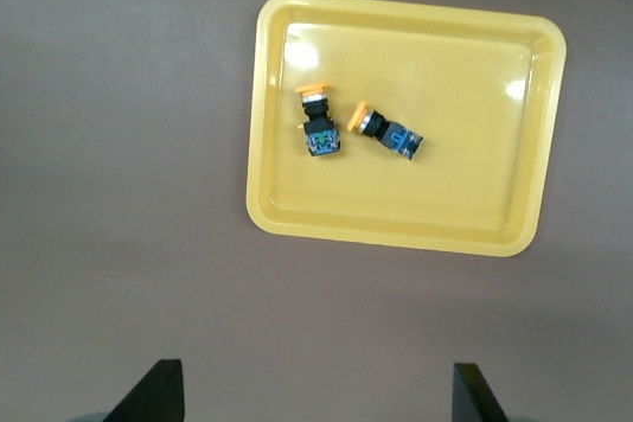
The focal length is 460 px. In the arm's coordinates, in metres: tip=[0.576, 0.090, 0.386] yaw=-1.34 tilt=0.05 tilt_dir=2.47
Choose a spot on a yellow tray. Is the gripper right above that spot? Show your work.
Yellow tray: at (470, 78)
Going straight down, the gripper lands at: (352, 207)
Offset right in the picture ≈ 0.136 m
Offset up in the picture ≈ 0.149 m
Picture right, in the arm's axes = (cos(yaw), sin(yaw)) = (cos(-1.34), sin(-1.34)) = (0.229, -0.973)
Picture up, in the arm's axes = (-sin(yaw), cos(yaw)) = (0.973, 0.229)
Move = offset right × picture right + offset up × picture up = 0.136 × (0.229, -0.973) + 0.149 × (0.973, 0.229) = (0.176, -0.098) m
Target = tip + move = (0.576, 0.090) + (0.176, -0.098) = (0.752, -0.008) m
Distance to move = √(0.176² + (-0.098)²) = 0.201 m
Lined up (within 0.02 m)? 0.201 ≥ 0.02, so no
